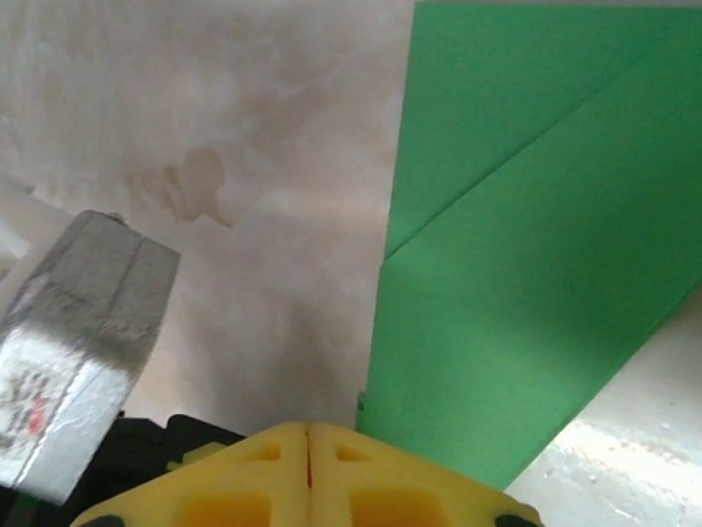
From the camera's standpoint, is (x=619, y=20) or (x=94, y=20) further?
(x=94, y=20)

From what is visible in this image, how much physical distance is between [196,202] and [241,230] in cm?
2.7

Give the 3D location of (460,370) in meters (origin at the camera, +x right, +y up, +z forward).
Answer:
(0.024, -0.023, 0.131)

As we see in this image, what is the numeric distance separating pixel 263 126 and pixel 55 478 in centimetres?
10.8

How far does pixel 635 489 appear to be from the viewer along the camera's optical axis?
114mm

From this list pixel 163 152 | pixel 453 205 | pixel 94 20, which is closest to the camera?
pixel 453 205

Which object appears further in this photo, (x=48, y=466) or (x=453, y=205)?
(x=453, y=205)

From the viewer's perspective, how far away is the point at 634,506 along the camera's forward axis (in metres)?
0.115

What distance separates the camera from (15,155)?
1.110 feet

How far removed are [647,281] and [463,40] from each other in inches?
2.27

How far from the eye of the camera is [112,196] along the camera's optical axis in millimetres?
251

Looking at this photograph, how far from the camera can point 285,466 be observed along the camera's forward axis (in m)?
0.076

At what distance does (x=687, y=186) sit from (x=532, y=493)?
2.81 inches

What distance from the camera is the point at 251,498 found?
0.235ft

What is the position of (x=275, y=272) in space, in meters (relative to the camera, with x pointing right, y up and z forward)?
(-0.023, -0.003, 0.178)

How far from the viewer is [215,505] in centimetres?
7.2

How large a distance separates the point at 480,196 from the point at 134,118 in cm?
15.9

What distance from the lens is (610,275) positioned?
106 millimetres

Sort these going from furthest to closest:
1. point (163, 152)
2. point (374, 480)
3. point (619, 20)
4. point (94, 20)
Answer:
point (94, 20) > point (163, 152) > point (619, 20) > point (374, 480)

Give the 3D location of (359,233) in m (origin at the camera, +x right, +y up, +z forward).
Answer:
(0.002, 0.008, 0.150)

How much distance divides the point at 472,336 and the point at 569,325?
0.021 m

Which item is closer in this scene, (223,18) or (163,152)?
(223,18)

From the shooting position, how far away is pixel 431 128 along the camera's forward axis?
0.420 ft
